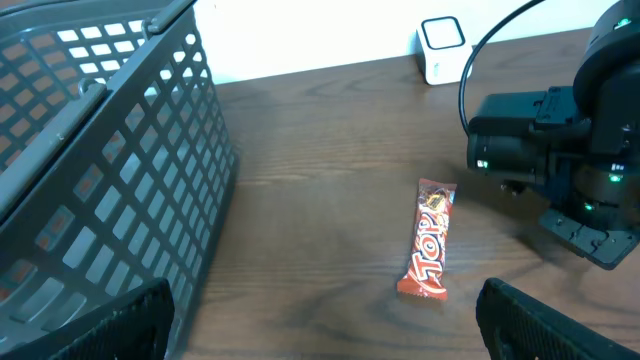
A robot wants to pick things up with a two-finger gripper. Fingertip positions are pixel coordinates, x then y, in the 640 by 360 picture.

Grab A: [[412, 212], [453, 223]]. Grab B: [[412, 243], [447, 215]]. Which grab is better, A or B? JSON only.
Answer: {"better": "A", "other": "too_narrow"}

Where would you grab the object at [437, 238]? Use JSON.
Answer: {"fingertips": [[407, 228], [454, 237]]}

